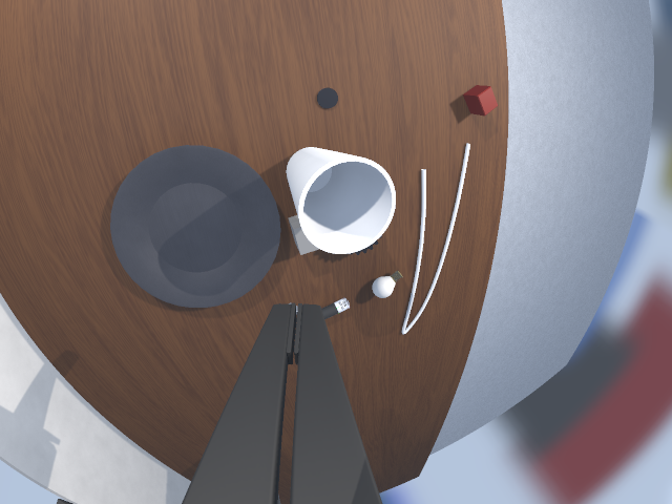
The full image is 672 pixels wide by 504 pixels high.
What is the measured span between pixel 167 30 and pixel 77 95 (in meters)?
0.10

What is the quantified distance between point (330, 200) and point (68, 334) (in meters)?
0.37

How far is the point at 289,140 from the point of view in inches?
10.01

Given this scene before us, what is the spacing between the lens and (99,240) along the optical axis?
0.23m

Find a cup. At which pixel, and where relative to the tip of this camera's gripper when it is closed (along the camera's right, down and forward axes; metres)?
[340,198], offset (0.019, -0.068, 0.143)

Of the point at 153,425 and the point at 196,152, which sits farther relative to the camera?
the point at 153,425

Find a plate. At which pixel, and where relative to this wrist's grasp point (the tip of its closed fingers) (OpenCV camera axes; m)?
(195, 226), offset (-0.119, -0.047, 0.148)

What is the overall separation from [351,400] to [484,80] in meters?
0.54

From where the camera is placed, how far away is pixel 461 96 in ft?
0.93

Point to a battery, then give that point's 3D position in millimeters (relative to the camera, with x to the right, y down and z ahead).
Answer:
(335,308), at (-1, 68, 351)

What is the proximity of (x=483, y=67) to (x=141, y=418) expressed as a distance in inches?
28.01

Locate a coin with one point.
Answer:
(327, 98)

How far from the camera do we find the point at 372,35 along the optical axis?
0.23m

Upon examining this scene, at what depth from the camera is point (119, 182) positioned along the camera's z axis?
21.6cm

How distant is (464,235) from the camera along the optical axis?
1.254 ft

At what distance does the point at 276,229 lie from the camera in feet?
0.90

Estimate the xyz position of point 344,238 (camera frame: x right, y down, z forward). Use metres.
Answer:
(0.006, -0.009, 0.212)

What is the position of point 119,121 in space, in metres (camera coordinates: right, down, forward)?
(-0.189, -0.115, 0.192)

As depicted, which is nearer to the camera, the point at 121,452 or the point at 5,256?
the point at 5,256

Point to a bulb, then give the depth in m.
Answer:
[385,285], 0.346 m

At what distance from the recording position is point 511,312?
6.987ft

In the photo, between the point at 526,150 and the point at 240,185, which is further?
the point at 526,150

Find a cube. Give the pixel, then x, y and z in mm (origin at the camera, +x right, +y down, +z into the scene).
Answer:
(480,100), at (157, -163, 263)
